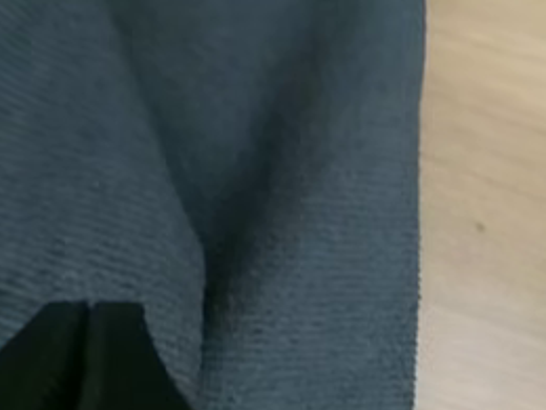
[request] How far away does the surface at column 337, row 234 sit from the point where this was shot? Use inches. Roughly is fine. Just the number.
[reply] 8
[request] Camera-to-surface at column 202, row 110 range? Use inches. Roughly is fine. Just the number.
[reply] 9
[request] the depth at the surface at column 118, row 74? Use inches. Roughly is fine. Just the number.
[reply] 8
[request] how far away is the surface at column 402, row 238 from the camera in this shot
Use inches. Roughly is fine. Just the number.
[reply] 9
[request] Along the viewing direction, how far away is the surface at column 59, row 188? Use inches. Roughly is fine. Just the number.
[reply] 8
